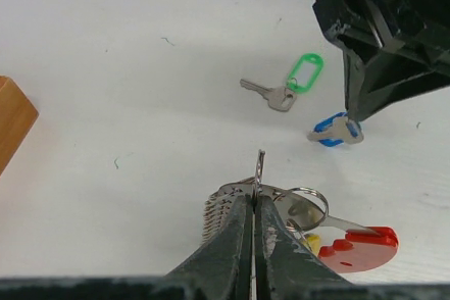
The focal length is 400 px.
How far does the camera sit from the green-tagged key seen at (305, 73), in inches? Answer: 14.0 in.
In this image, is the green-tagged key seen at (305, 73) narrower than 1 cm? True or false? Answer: False.
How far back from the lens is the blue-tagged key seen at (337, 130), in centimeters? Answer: 30.1 cm.
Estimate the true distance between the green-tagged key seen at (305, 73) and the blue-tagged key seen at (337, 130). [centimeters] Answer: 7.8 cm.
